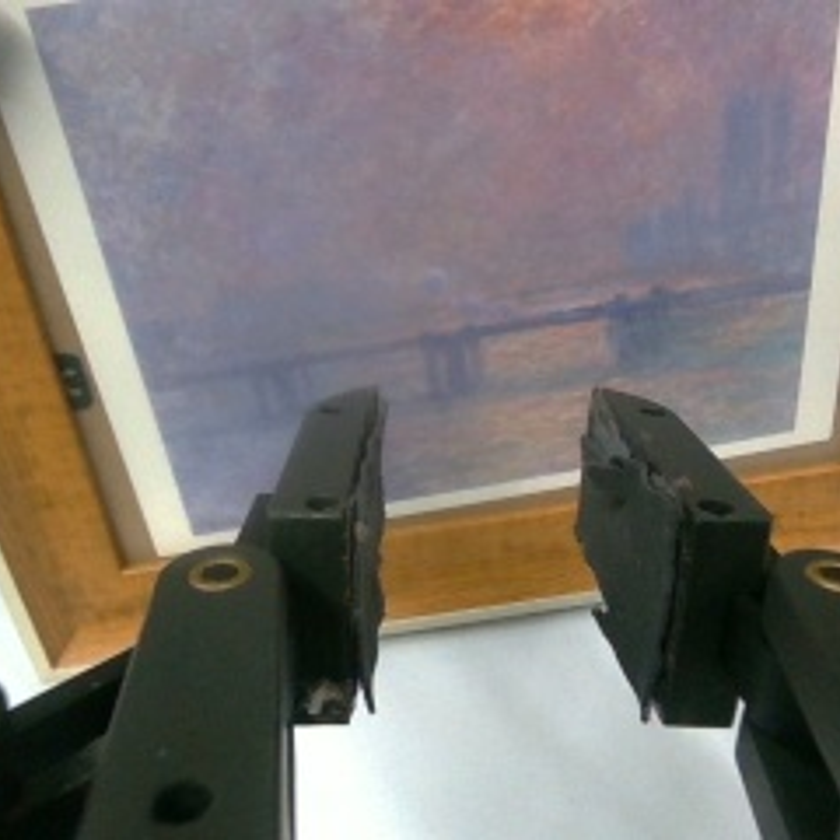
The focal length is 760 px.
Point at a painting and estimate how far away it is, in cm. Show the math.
Pixel: (439, 229)
Edges: (110, 266), (810, 266)
Apparent size = 810 − 110 = 700 px
Actual size ≈ 15.3 cm
Distance = focal length × actual size / apparent size = 760 × 15.3 / 700 = 16.6 cm
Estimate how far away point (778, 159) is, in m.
0.158
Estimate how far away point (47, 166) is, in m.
0.149
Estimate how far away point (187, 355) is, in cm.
17.2
